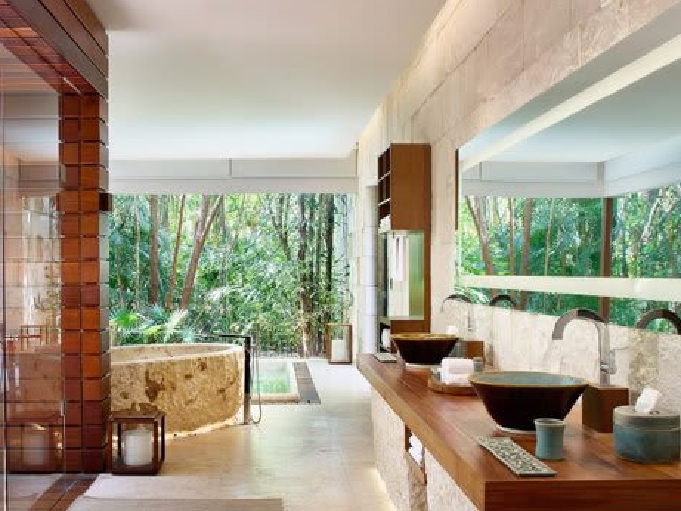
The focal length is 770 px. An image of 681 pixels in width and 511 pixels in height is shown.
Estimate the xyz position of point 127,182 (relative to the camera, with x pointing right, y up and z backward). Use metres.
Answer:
(-2.84, 0.98, -10.08)

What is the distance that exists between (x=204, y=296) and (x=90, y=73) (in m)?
7.68

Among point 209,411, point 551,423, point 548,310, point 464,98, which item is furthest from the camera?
point 209,411

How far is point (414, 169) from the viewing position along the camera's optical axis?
526cm

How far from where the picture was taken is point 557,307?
3.00m

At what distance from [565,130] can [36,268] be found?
2660mm

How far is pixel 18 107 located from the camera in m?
3.60

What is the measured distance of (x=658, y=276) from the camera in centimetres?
225

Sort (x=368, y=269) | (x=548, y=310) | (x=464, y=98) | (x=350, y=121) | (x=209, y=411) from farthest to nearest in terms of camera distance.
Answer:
1. (x=368, y=269)
2. (x=350, y=121)
3. (x=209, y=411)
4. (x=464, y=98)
5. (x=548, y=310)

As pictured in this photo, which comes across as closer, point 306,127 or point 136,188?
point 306,127

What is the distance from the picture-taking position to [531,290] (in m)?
3.31

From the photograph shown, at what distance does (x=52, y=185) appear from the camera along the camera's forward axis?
4162 millimetres

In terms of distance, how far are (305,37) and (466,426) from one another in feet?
10.2

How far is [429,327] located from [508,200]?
190cm

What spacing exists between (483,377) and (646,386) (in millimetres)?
475

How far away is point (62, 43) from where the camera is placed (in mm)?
3750

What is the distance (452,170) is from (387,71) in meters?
1.51

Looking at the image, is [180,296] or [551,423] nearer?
[551,423]

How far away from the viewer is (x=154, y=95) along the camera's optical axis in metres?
6.38

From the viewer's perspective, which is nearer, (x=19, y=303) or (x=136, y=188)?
(x=19, y=303)

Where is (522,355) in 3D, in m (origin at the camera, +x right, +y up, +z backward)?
(0.79, -0.44, -3.45)

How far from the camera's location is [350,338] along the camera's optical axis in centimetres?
1092

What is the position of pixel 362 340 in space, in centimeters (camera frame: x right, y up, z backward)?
(27, -108, -982)
